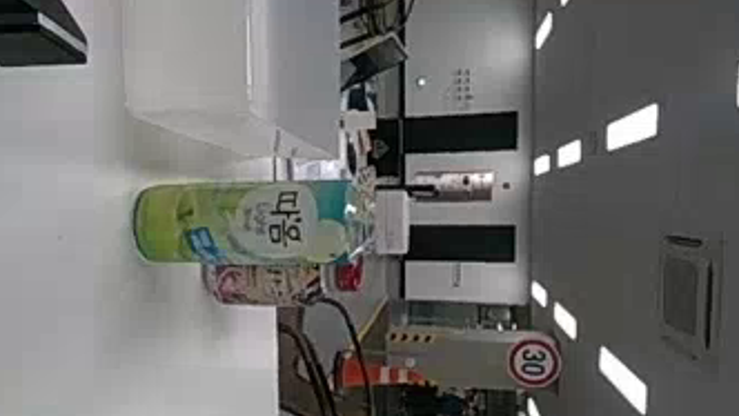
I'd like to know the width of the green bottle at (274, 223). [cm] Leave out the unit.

5.2

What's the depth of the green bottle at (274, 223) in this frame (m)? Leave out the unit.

0.303

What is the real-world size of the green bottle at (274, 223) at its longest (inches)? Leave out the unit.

6.5

